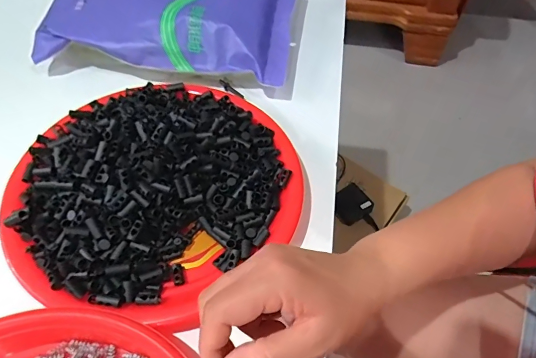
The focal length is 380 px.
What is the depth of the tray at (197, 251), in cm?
34.9
